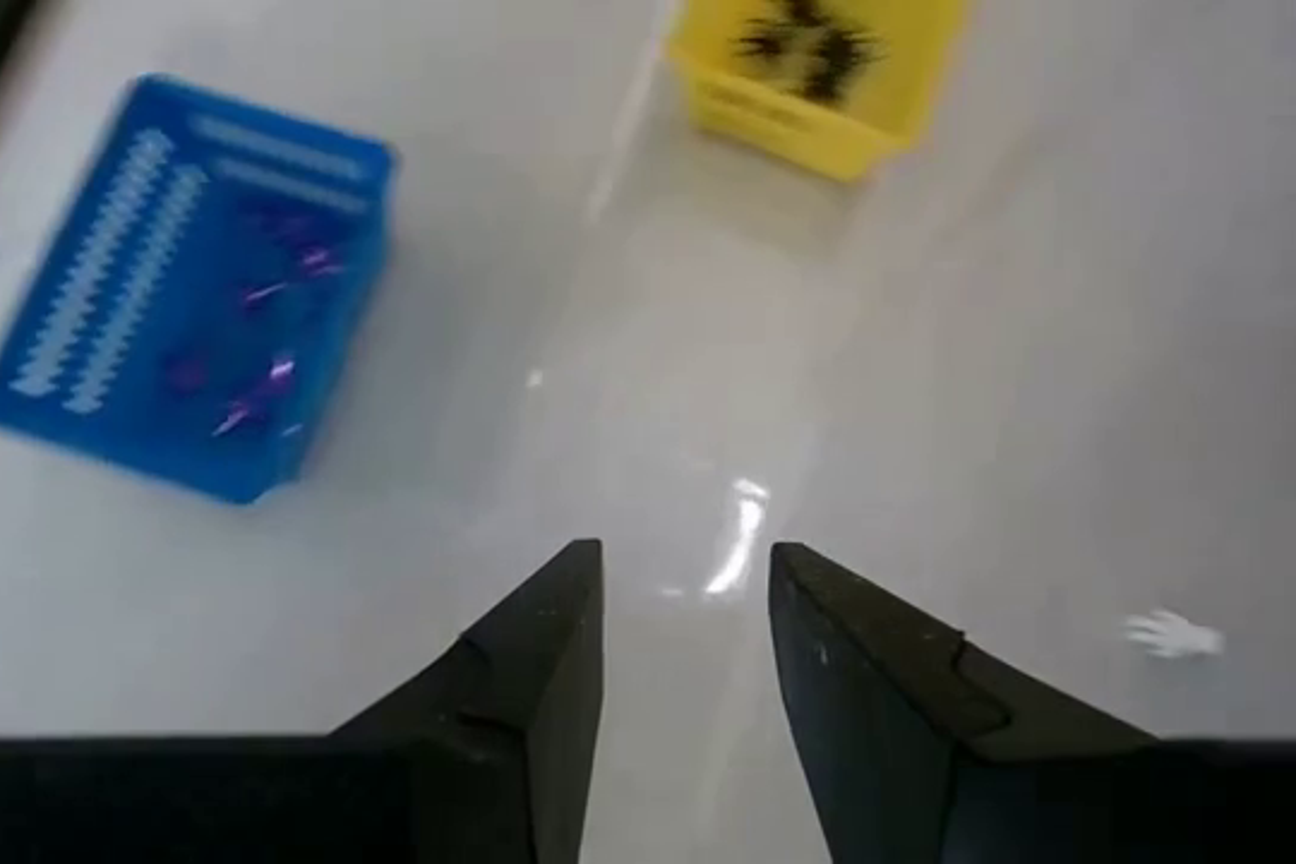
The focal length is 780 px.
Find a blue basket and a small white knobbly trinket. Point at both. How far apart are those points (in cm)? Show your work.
Blue basket: at (166, 368), depth ≈ 34.2 cm
Small white knobbly trinket: at (1174, 639), depth ≈ 33.8 cm
Gap in the image plane ≈ 46.0 cm
Depth gap = 34.2 - 33.8 = 0.4 cm
Distance = sqrt(gap in the image plane^2 + depth gap^2) = sqrt(46.0^2 + 0.4^2) = 46.0 cm
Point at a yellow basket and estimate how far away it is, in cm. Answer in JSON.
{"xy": [838, 140], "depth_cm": 33.9}
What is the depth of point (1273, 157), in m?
0.39
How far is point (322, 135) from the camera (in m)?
0.31
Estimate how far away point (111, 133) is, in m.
0.31
